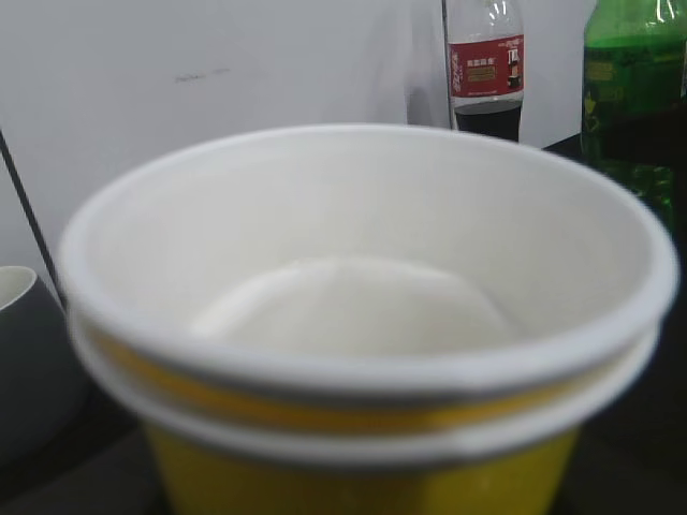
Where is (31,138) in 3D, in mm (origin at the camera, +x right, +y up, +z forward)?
(-195, 63, 333)

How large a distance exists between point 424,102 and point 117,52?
28.5cm

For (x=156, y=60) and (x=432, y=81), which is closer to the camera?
(x=156, y=60)

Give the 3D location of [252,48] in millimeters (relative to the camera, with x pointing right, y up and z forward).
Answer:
(-69, 146, 404)

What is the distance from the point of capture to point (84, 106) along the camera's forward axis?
1.137 feet

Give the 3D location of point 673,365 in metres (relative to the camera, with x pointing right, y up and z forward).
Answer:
(0.160, -0.061, 0.259)

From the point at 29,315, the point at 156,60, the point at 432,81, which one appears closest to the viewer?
the point at 29,315

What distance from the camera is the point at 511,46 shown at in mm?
418

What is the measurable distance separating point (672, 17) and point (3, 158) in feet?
1.312

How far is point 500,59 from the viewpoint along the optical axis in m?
0.420

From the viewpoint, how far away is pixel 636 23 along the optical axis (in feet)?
1.028

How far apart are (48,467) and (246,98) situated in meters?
0.277

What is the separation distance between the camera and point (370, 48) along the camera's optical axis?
1.537 feet

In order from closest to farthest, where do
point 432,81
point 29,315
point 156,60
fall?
point 29,315
point 156,60
point 432,81

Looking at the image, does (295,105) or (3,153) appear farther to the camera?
(295,105)

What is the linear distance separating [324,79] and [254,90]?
0.066 m

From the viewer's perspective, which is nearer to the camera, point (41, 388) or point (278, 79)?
point (41, 388)

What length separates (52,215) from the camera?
350 mm

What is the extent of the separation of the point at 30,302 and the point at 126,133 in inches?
5.60

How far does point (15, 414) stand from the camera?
10.26 inches

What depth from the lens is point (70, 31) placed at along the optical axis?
1.086 feet

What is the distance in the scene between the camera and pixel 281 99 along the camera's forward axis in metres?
0.429
